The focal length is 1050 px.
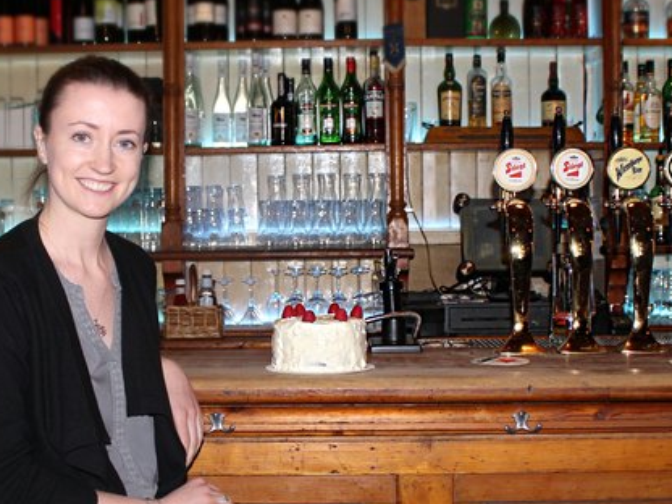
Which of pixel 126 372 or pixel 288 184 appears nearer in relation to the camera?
pixel 126 372

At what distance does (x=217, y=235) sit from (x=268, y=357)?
193 cm

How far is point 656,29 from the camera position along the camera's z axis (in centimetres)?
450

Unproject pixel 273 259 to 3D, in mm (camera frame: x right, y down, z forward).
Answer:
(-249, 29, 4227)

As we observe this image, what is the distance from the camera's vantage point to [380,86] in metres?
4.28

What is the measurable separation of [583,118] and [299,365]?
2673 millimetres

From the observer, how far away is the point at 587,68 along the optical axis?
175 inches

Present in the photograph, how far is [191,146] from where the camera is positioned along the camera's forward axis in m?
4.36

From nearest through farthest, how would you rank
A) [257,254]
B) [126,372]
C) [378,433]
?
[126,372] < [378,433] < [257,254]

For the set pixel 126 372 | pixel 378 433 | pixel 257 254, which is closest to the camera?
pixel 126 372

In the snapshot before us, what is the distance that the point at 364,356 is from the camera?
2.17 meters

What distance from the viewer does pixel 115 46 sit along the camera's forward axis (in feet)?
14.2

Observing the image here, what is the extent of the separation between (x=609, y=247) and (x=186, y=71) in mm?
1883

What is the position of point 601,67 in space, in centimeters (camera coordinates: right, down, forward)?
(108, -75, 425)

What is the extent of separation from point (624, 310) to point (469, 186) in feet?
2.78

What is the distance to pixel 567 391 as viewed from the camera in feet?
6.48

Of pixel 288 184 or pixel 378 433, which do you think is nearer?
pixel 378 433

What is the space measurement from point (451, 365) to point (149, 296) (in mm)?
709

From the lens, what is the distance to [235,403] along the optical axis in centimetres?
201

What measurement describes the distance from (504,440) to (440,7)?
2.71 metres

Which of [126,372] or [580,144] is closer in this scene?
[126,372]

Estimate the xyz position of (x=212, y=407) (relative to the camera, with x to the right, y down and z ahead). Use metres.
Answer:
(-0.24, 0.30, 2.01)

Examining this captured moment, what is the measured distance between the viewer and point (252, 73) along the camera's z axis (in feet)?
14.6
